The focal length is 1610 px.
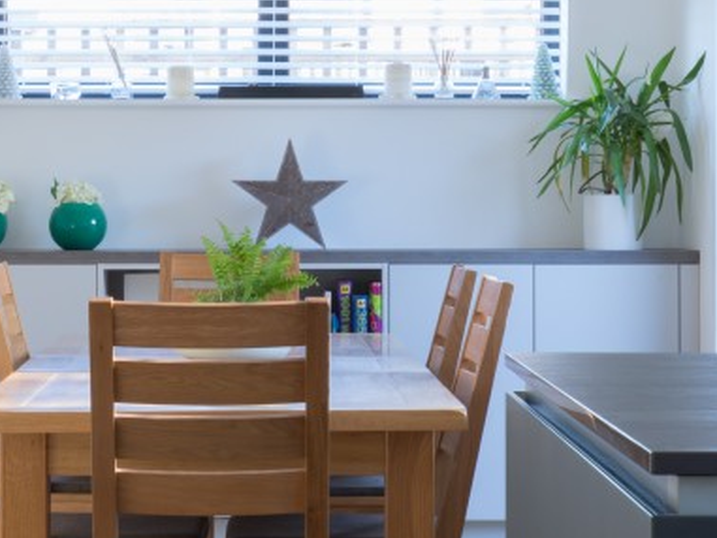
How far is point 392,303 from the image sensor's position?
531cm

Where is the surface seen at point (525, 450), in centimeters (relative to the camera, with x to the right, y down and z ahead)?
(20, 22, 197)

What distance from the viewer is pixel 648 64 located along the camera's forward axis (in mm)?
5650

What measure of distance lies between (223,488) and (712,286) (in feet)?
9.11

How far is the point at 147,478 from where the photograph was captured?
2.72 meters

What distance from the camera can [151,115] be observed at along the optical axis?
5.58m

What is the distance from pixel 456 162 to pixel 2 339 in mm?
2197

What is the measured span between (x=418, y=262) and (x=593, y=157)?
729 millimetres

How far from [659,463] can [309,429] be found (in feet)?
4.54

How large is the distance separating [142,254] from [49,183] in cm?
55

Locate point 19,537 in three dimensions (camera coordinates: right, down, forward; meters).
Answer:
(-0.62, 0.49, 2.90)

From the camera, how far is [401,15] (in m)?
5.67

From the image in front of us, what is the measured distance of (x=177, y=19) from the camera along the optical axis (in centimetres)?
563

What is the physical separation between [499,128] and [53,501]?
9.38ft

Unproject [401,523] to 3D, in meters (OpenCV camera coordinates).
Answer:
(0.08, 0.47, 3.02)

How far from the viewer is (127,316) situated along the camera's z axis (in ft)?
8.50

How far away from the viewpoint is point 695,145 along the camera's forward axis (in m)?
5.35

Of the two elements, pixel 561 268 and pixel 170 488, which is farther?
pixel 561 268

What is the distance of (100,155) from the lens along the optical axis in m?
5.57
